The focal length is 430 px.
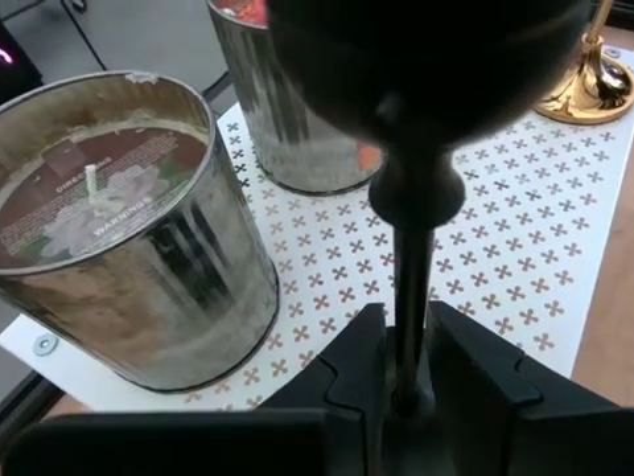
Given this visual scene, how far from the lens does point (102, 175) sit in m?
0.137

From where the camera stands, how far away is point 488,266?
17.7 cm

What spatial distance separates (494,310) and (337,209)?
8.5 centimetres

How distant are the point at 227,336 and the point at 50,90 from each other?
0.094 meters

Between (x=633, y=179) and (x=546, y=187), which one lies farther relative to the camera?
(x=633, y=179)

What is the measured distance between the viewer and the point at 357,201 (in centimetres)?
20.8

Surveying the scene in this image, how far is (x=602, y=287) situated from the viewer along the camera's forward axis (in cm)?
30.1

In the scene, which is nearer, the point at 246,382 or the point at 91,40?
the point at 246,382

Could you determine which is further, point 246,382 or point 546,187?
point 546,187

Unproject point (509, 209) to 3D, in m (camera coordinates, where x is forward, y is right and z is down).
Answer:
(0.192, 0.090, -0.013)

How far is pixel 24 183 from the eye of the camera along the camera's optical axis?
0.442 feet

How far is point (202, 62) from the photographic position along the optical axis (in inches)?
76.58

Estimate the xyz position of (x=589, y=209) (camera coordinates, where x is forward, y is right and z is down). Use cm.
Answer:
(18.6, 12.7, -1.3)

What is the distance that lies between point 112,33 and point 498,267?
249.8cm

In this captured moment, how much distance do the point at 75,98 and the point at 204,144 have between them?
0.047m

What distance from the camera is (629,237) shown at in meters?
0.321

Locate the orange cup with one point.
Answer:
(281, 91)

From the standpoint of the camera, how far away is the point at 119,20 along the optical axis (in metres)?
2.269
